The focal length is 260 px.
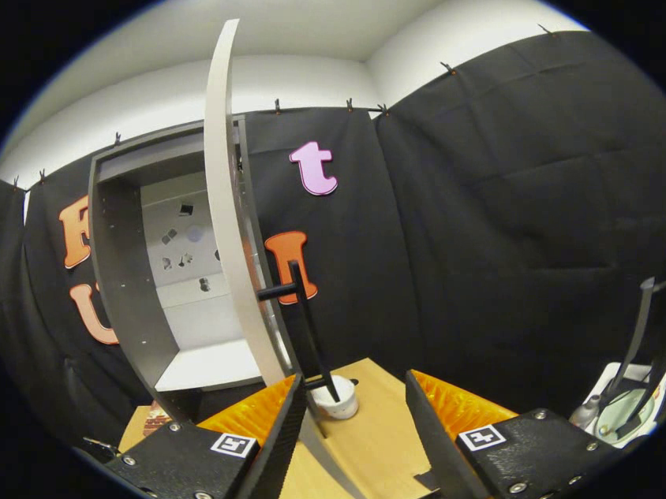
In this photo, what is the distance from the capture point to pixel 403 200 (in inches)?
39.92

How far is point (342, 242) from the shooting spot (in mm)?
942

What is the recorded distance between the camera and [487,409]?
2.87 inches

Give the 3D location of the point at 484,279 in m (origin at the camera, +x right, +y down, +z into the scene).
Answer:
(0.533, 0.115, 0.774)

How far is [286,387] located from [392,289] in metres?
0.923

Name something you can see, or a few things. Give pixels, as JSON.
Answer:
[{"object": "black handle", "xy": [310, 333]}, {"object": "black stand", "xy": [646, 318]}]

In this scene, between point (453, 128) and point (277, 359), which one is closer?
point (277, 359)

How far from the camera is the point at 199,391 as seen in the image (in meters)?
0.627

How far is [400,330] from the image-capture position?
997mm

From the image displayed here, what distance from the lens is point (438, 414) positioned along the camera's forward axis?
0.264 ft

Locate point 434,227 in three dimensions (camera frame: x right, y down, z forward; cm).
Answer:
(39.5, -10.2, 93.1)

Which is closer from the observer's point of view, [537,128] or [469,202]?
[537,128]

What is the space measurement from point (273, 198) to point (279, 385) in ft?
2.695

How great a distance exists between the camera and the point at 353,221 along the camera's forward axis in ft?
3.158

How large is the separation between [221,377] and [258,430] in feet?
1.726

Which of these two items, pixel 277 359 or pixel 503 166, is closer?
pixel 277 359

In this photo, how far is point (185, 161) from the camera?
0.479m

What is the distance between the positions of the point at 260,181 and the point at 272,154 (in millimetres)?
132
